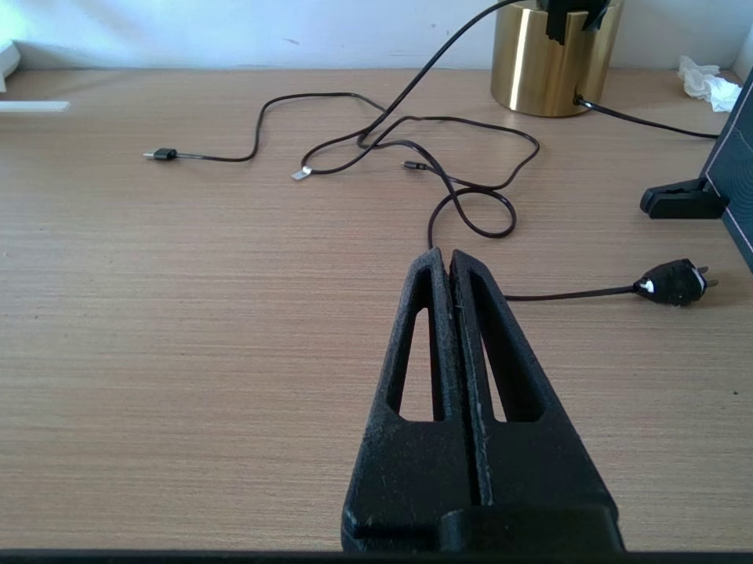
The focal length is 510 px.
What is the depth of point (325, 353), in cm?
32.9
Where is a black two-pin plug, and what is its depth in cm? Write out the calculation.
Location: (675, 284)
Edges: (641, 295), (704, 275)
Size in the image = sqrt((704 - 641)**2 + (295 - 275)**2) = 66 px
Physical size ~ 4.5 cm
Depth = focal length * physical size / size in the image = 510 * 4.5 / 66 = 34.8 cm
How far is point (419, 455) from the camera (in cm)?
7.5
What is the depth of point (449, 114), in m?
0.529
